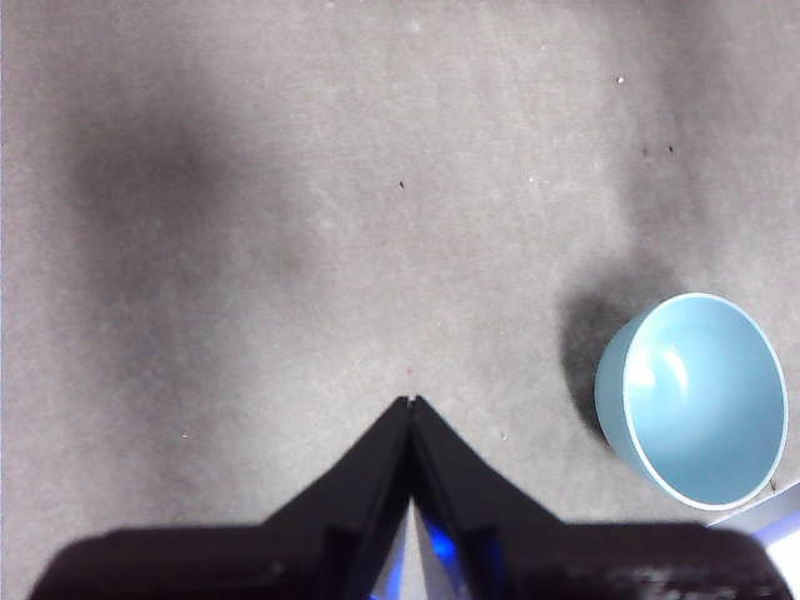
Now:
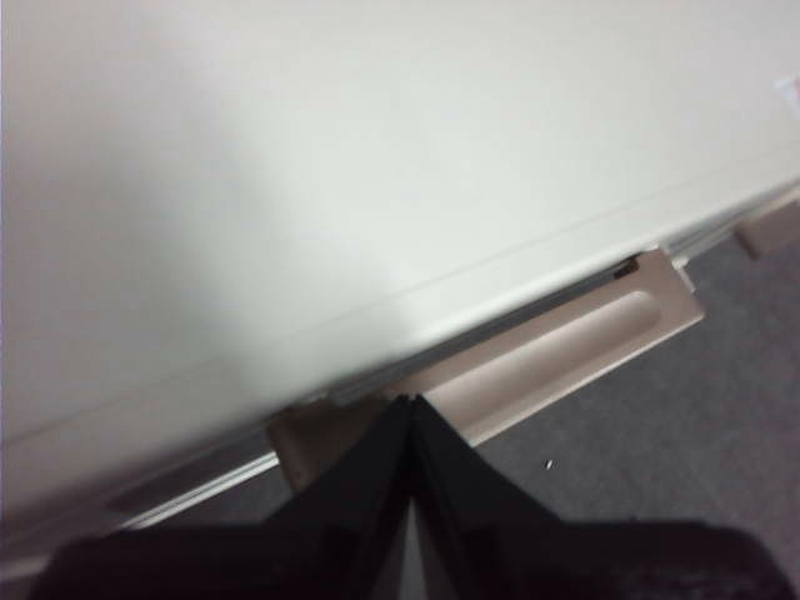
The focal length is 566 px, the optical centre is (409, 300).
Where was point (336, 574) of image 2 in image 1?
on the gripper
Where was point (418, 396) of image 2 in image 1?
on the gripper
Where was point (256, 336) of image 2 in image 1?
out of view
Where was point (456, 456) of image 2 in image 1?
on the gripper
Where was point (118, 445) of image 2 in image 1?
out of view
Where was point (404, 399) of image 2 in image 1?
on the gripper
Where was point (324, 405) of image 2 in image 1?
out of view
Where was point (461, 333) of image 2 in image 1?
out of view
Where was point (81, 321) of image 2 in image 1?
out of view
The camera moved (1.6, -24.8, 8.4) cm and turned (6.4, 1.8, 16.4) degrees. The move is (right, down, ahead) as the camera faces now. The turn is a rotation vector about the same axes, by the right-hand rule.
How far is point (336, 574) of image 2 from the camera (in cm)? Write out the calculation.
In image 1: it moves with the camera, so can't triangulate
Estimated depth ≈ 6.3 cm
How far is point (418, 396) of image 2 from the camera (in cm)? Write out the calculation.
In image 1: it moves with the camera, so can't triangulate
Estimated depth ≈ 12.9 cm
